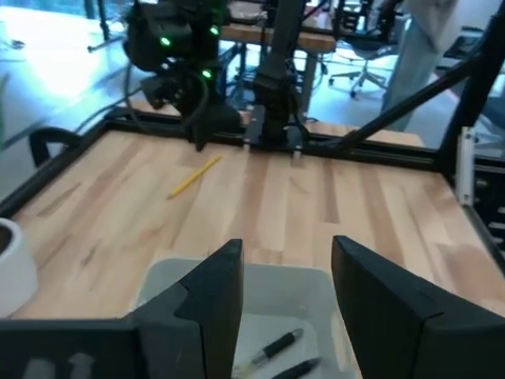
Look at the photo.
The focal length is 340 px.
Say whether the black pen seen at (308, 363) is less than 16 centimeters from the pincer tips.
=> no
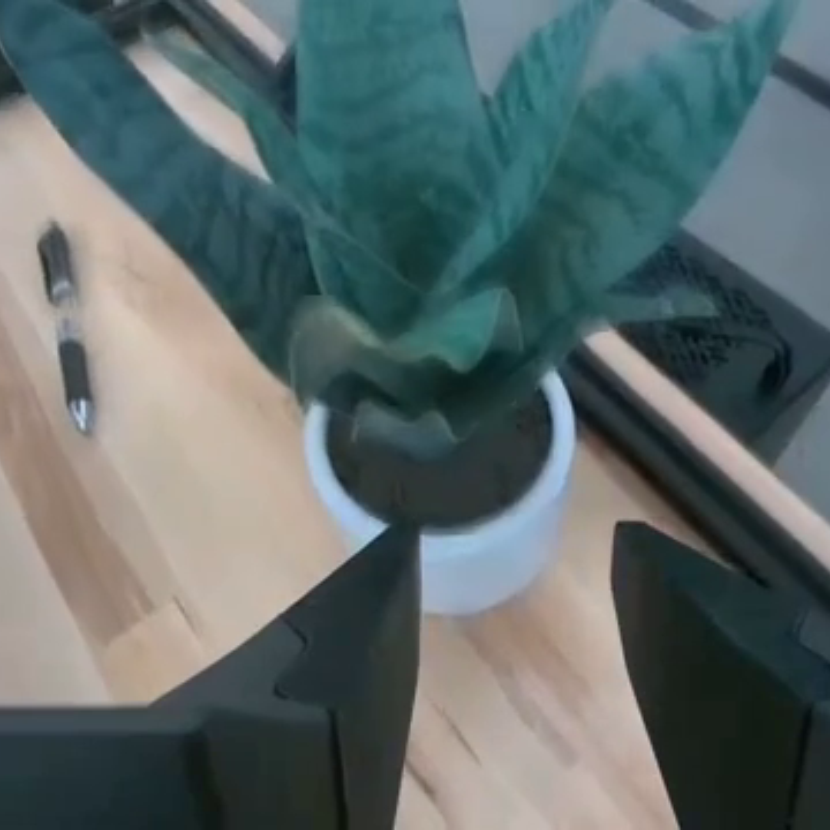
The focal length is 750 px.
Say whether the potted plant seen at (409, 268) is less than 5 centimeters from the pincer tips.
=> no
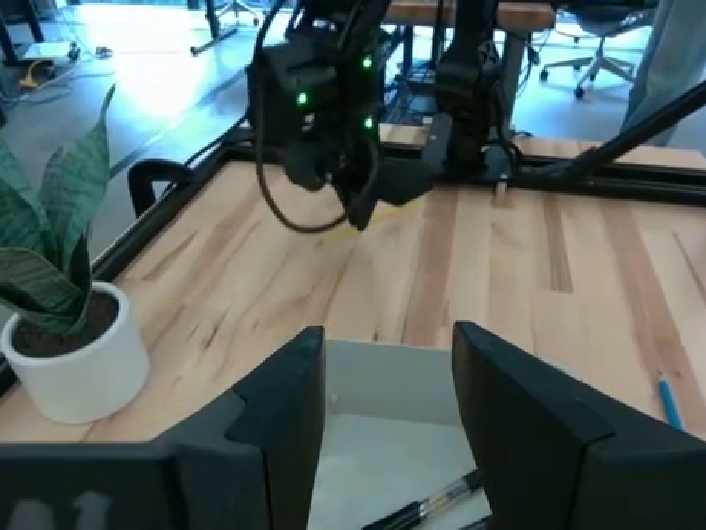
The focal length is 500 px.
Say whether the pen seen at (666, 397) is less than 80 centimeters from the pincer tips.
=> yes
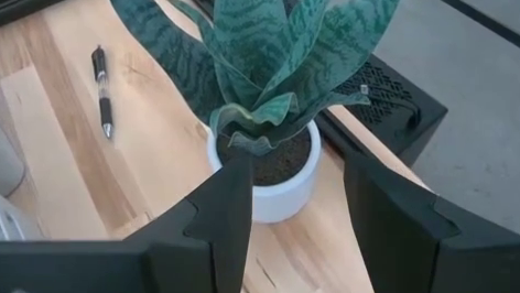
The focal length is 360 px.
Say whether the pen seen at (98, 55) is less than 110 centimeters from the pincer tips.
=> yes
